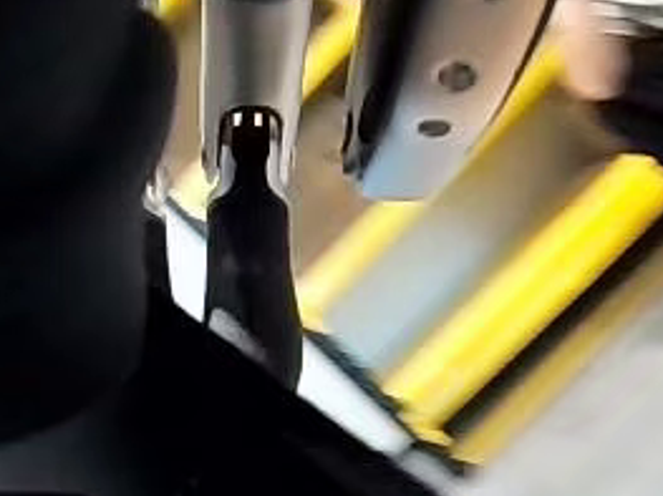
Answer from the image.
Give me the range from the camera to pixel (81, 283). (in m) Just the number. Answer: 0.074
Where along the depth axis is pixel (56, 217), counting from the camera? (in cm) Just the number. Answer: 6.6
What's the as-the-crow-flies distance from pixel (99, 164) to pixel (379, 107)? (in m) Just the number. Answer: 0.060
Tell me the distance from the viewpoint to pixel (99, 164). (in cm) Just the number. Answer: 6.6
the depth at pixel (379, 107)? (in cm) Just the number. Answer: 11.7
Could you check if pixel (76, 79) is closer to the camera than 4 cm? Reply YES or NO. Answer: NO
